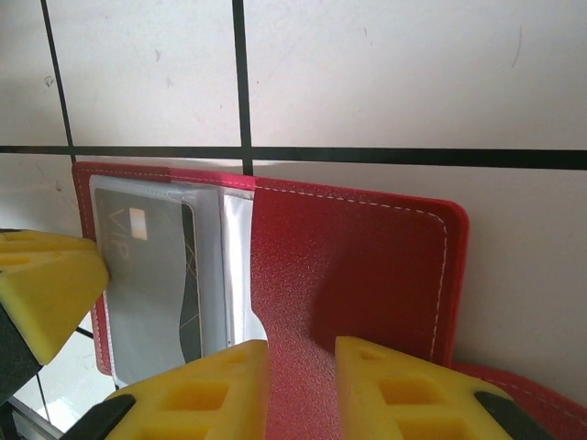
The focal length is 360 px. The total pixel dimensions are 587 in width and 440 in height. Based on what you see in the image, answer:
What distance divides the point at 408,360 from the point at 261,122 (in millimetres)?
75

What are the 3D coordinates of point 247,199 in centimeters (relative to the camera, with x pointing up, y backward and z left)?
(0.7, -10.8, 1.4)

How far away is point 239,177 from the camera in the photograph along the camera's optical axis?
11.1 cm

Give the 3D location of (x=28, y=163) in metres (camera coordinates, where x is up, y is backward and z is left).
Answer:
(0.031, -0.186, 0.137)

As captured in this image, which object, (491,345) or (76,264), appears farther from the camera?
(76,264)

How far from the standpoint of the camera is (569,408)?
3.15 inches

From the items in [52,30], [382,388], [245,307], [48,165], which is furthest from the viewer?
[48,165]

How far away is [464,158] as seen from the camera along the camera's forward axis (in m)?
0.082

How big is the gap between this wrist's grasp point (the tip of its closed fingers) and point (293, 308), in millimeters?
15

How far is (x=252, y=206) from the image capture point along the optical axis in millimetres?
107

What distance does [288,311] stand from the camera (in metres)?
0.105

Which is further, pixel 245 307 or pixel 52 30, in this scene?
pixel 52 30

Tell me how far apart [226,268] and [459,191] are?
0.242 feet

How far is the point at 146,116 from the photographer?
0.132m

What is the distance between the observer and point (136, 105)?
0.133 meters

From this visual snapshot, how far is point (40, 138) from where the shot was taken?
0.569 feet

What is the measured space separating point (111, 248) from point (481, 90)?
134 mm

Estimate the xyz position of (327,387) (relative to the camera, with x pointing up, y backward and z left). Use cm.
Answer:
(-4.6, -10.2, -1.0)

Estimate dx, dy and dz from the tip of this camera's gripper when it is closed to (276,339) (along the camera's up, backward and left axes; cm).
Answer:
(-0.1, -1.7, 0.7)

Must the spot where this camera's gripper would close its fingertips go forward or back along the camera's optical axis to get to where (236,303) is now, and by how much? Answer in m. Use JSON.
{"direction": "forward", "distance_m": 0.027}

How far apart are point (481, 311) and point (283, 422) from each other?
0.071 m

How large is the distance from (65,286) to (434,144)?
0.424 feet

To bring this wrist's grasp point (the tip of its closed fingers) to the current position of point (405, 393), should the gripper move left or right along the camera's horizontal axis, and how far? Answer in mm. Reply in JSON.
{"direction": "right", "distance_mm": 20}

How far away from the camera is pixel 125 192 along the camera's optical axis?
0.416 ft

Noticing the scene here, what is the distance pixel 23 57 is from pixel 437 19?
0.589 ft

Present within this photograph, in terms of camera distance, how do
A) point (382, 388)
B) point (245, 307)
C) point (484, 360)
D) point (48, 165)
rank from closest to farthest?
point (382, 388) → point (484, 360) → point (245, 307) → point (48, 165)

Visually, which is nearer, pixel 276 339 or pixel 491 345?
pixel 491 345
